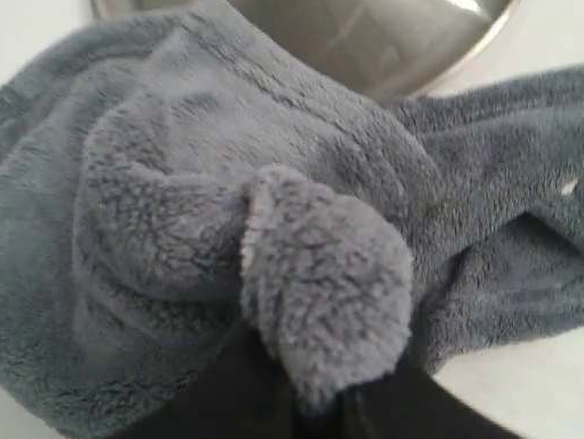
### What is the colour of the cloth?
Grey

### what depth is the plate at [318, 0] at
Reply in plain English.
As far as I can tell, the plate at [318, 0] is 0.312 m from the camera.

### Along the viewing direction, how far away is the spot at [542, 394]? Reply in plain English.
The spot at [542, 394] is at a depth of 0.252 m.

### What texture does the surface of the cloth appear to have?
The cloth appears to have a soft, fuzzy pile.

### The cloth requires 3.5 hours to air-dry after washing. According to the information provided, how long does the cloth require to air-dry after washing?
The cloth requires 3.5 hours to air-dry after washing.

### Which sits further from the lens, the spot at [404, 29] or the spot at [448, 249]? Reply in plain English.
Between the spot at [448, 249] and the spot at [404, 29], the object deeper in the scene is the spot at [404, 29].

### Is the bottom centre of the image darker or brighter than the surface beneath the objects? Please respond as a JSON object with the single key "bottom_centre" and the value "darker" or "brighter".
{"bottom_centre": "darker"}

